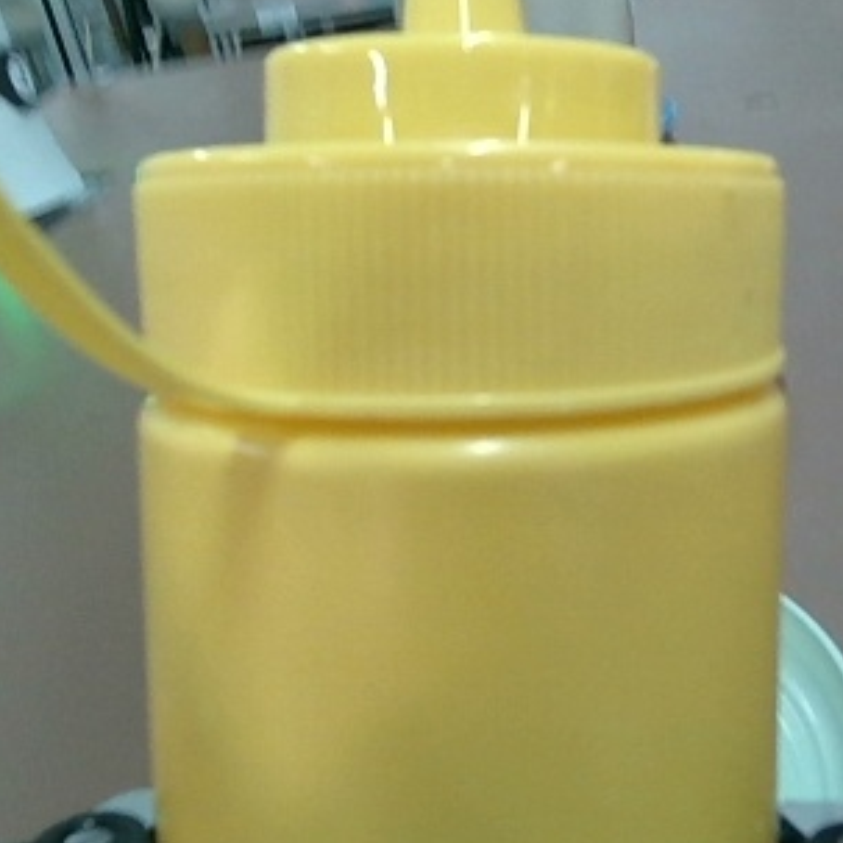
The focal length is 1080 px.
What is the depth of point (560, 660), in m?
0.081
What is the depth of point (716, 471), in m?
0.086
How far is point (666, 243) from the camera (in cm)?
8.2
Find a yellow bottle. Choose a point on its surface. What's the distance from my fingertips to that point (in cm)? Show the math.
Where the fingertips would meet: at (512, 736), depth ≈ 16.4 cm
Yellow bottle: at (468, 591), depth ≈ 7.9 cm
Ahead = object depth - fingertip depth = 7.9 - 16.4 = -8.5 cm
Right of the fingertips ≈ 0.2 cm
Down from the fingertips ≈ -4.2 cm
Total distance = sqrt(ahead^2 + right^2 + down^2) = sqrt((-8.5)^2 + 0.2^2 + (-4.2)^2) = 9.5 cm
